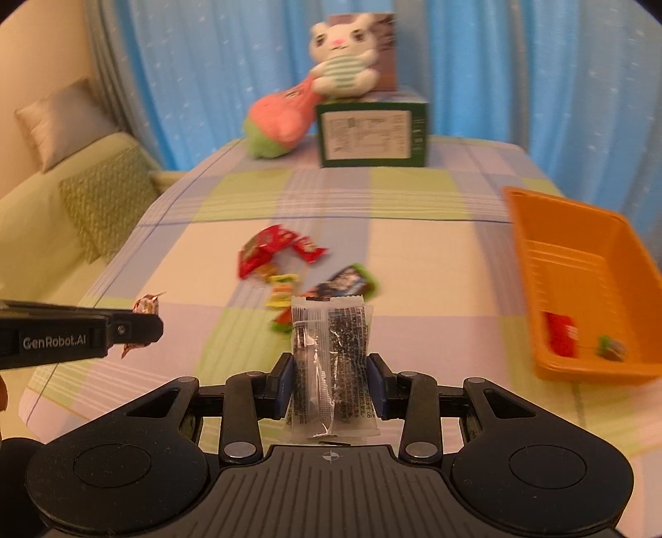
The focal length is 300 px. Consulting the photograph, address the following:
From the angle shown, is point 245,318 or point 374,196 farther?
point 374,196

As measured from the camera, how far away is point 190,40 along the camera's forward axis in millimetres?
801

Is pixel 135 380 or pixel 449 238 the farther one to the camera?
pixel 449 238

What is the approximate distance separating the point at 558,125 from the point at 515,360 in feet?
2.50

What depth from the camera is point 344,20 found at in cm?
44.6

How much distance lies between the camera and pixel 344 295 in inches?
12.10

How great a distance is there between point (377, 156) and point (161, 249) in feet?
1.33

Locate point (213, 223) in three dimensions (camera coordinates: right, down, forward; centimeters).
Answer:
(-18.4, -9.9, 46.1)

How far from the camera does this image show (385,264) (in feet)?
1.17

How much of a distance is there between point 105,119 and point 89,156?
272mm

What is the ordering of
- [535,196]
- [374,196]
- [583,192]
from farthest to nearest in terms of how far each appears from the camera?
[583,192] > [374,196] > [535,196]

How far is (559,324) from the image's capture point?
23.4cm

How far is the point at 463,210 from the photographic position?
423mm

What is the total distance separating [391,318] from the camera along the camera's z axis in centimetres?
30.0

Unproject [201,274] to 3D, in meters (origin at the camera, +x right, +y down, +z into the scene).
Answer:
(-0.165, -0.016, 0.378)

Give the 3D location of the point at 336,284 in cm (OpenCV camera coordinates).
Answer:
(0.8, -0.2, 31.8)

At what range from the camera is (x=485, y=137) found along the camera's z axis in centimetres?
72.5

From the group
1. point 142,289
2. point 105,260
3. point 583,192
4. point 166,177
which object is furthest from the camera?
point 166,177

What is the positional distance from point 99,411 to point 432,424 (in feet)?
1.10

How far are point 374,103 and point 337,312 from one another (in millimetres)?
459

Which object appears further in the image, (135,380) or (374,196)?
(374,196)

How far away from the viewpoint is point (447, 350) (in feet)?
0.87

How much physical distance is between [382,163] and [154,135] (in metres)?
1.24
